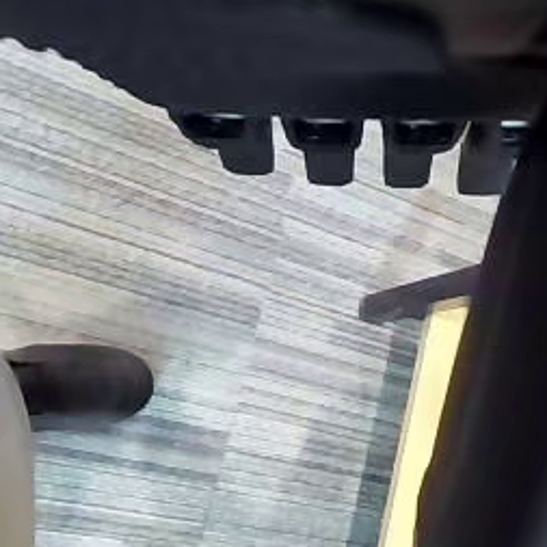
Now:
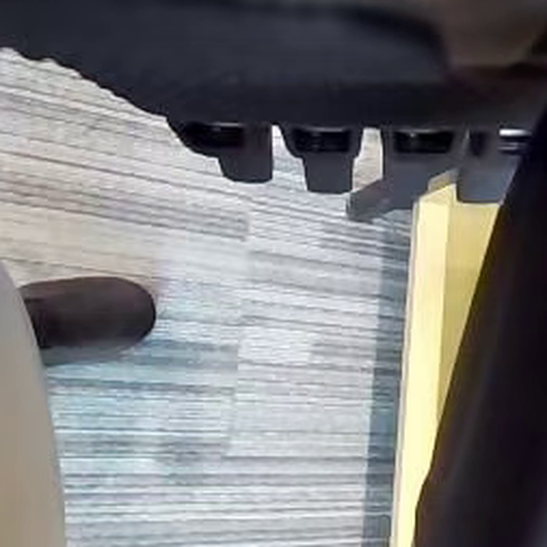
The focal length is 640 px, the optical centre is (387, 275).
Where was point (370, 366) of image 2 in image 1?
[359, 471]
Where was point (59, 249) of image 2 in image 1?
[69, 314]
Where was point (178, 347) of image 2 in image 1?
[168, 426]
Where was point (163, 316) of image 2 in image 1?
[159, 393]
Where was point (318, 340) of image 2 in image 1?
[311, 437]
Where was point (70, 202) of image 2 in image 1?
[89, 269]
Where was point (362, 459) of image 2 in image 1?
out of view
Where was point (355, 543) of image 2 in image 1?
out of view
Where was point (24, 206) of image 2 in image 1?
[44, 268]
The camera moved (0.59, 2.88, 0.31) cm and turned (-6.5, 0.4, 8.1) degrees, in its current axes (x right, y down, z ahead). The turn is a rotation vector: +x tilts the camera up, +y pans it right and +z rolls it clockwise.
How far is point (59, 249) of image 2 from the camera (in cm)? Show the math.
Match in image 1: (69, 314)
Lens distortion: small
Corrected for the turn = (69, 314) rotated by (6.5, -0.4, -8.1) degrees = (68, 286)
Parallax in y = 286 − 249 = 37 px
Pixels from centre = 286 − 275 = 11 px
Depth = (focal length × move down − pixels from centre × move ahead) / parallax = (640 × 2.88 − 11 × 0.31) / 37 = (1843.2 − 3.41) / 37 = 1839.79 / 37 = 49.7 cm
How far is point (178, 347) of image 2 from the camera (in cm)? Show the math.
Match in image 1: (168, 426)
Lens distortion: small
Corrected for the turn = (168, 426) rotated by (6.5, -0.4, -8.1) degrees = (186, 380)
Parallax in y = 380 − 347 = 33 px
Pixels from centre = 380 − 275 = 105 px
Depth = (focal length × move down − pixels from centre × move ahead) / parallax = (640 × 2.88 − 105 × 0.31) / 33 = (1843.2 − 32.55) / 33 = 1810.65 / 33 = 54.9 cm
